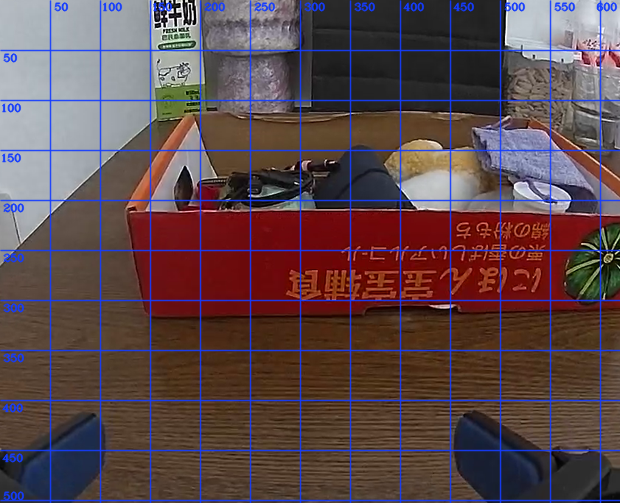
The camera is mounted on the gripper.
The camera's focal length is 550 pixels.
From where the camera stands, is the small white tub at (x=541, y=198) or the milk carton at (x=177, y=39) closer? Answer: The small white tub.
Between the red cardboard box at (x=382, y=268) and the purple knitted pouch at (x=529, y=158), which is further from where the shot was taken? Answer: The purple knitted pouch.
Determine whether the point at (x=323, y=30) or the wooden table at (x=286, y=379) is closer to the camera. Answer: The wooden table at (x=286, y=379).
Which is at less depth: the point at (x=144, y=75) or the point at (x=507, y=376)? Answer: The point at (x=507, y=376).
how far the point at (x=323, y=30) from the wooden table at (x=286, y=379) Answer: Roughly 53 cm.
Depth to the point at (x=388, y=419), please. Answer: Roughly 25 cm.
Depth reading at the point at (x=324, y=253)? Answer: Roughly 30 cm.
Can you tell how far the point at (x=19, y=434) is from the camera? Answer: Roughly 23 cm.
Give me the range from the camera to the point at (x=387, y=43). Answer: Roughly 67 cm.
